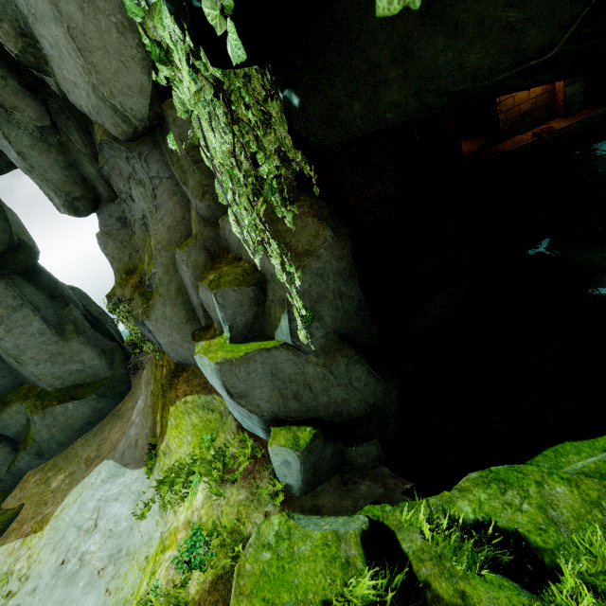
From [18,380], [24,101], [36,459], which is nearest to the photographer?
[24,101]

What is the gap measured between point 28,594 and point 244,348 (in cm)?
842

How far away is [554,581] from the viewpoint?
3.73 m

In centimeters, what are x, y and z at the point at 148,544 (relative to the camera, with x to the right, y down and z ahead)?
(-354, 554, 693)

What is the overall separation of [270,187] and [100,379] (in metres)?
12.7

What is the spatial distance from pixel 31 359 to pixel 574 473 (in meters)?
16.2

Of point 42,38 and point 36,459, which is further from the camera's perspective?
point 36,459

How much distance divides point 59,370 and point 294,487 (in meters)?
11.7

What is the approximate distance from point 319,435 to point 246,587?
7.45 ft

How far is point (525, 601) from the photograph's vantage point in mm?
3477

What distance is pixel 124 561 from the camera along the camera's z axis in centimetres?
689

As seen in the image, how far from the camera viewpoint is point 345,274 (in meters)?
5.17

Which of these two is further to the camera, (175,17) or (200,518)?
(200,518)

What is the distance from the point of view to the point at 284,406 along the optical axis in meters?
5.68

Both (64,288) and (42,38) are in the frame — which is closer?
(42,38)

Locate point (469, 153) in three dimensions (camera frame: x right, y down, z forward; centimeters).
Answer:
(700, -628, 1277)

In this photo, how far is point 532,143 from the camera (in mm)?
10938

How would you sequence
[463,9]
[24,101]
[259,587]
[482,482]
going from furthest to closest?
[24,101], [482,482], [259,587], [463,9]

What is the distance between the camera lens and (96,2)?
4980 millimetres

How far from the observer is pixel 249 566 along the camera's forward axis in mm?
4473

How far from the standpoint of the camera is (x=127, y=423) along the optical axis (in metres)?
11.2

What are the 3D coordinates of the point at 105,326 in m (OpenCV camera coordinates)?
(-9.93, 1.17, 15.24)

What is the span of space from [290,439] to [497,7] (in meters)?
5.53
